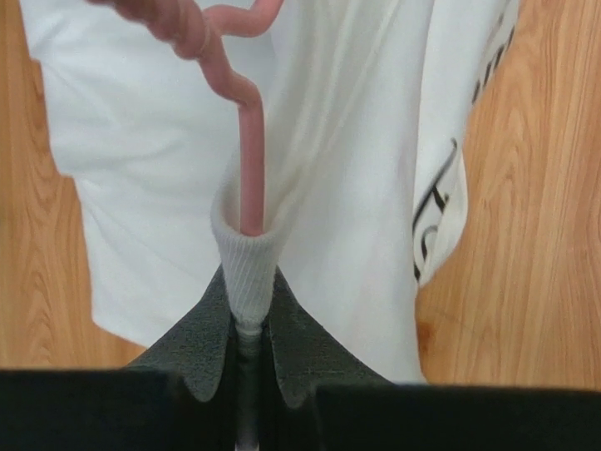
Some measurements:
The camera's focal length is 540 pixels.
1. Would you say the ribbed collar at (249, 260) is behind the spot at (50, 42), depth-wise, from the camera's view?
No.
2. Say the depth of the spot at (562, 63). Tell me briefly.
About 27 centimeters.
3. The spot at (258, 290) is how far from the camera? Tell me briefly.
Depth: 11 centimeters.
